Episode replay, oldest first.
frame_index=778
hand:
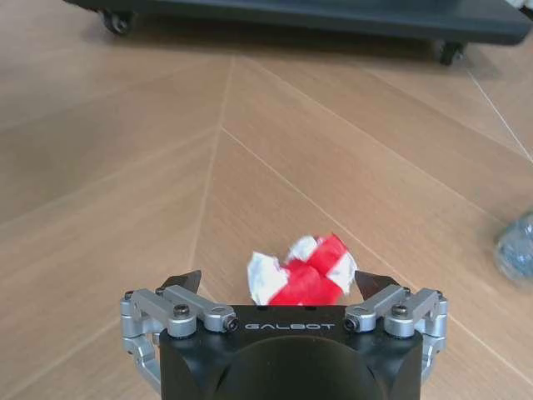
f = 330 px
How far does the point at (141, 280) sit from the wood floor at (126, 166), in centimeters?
13.8

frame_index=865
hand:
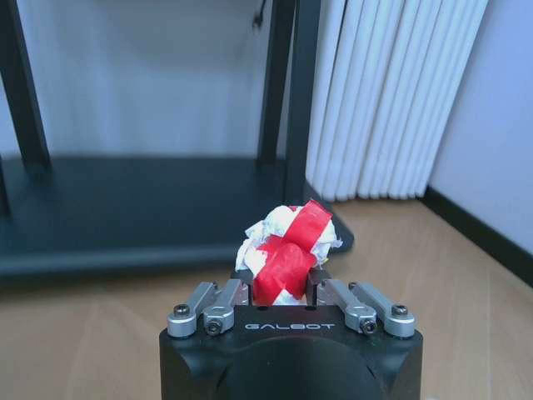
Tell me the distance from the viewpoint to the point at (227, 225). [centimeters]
56.7

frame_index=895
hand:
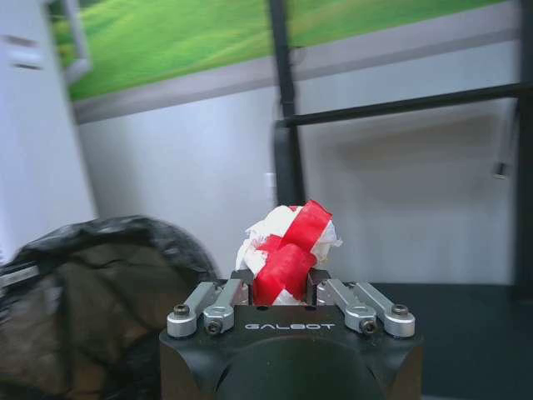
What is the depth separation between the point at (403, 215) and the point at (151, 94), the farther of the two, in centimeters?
18.0

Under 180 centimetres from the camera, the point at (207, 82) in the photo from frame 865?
yes

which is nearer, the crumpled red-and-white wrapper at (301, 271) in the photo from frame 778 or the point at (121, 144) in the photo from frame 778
crumpled red-and-white wrapper at (301, 271) in the photo from frame 778

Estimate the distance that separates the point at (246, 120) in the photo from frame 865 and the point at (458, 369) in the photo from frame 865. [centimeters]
68.9

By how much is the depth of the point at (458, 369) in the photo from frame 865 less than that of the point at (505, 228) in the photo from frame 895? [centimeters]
38.1

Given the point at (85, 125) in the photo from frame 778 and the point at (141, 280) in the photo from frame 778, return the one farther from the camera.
point at (85, 125) in the photo from frame 778

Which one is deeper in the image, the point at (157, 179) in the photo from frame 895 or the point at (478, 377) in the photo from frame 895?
point at (157, 179) in the photo from frame 895

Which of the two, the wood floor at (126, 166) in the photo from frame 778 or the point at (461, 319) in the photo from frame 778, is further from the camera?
wood floor at (126, 166) in the photo from frame 778

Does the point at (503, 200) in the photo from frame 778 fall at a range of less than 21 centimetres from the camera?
no

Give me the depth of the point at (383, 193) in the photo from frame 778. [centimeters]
35.8

